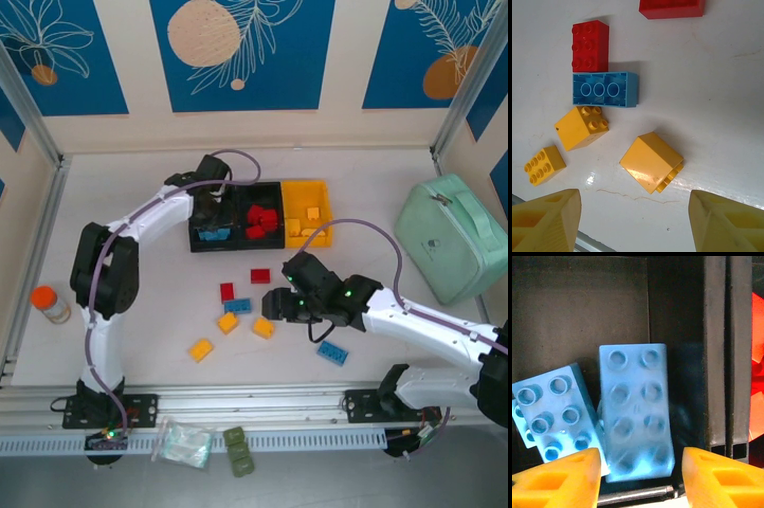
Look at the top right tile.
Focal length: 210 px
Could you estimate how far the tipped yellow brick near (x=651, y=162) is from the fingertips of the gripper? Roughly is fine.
0.07m
